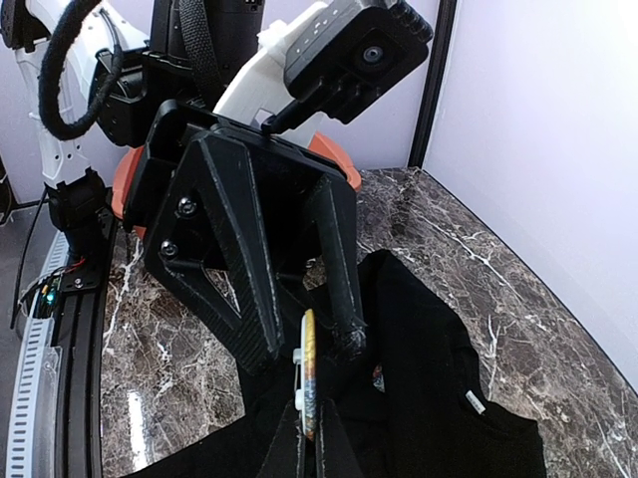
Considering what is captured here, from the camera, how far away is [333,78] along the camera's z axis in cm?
11.1

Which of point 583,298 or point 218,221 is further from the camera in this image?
point 583,298

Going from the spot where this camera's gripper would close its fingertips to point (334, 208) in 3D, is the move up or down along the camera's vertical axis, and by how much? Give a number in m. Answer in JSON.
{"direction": "up", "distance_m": 0.065}

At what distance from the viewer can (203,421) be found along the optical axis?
31.0 centimetres

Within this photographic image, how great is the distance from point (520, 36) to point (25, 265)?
99.6 centimetres

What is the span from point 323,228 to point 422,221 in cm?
54.0

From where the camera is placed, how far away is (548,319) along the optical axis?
1.480 ft

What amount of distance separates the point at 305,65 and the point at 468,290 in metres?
0.485

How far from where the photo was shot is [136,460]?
262 mm

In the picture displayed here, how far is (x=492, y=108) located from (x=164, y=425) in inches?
30.55

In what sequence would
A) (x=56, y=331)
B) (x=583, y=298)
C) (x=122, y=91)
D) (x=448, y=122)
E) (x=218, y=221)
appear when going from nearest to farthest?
1. (x=218, y=221)
2. (x=122, y=91)
3. (x=56, y=331)
4. (x=583, y=298)
5. (x=448, y=122)

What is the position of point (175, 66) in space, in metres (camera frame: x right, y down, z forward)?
(-0.078, -0.102, 0.172)

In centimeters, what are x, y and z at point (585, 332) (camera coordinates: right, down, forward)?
(48.5, 16.2, 44.9)

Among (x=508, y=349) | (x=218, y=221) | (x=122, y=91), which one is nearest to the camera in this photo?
(x=218, y=221)

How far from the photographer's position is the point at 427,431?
0.296 m

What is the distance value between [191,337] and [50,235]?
377mm

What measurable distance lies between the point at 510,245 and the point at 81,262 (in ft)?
2.576

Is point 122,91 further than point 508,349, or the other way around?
point 508,349

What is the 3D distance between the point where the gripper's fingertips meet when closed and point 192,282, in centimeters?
6.4

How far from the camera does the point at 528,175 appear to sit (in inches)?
21.80

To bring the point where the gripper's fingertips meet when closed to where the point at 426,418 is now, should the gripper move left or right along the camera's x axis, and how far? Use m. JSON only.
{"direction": "right", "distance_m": 0.120}

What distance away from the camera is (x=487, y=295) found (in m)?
0.490

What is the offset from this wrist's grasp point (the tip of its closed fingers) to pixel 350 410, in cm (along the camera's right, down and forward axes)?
(4.1, 12.2, 22.4)

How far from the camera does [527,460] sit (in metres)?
0.266

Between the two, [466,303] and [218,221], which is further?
[466,303]

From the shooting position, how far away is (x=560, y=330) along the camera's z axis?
0.434 metres

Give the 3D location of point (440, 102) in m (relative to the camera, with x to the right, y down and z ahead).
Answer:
(0.323, -0.341, 0.759)
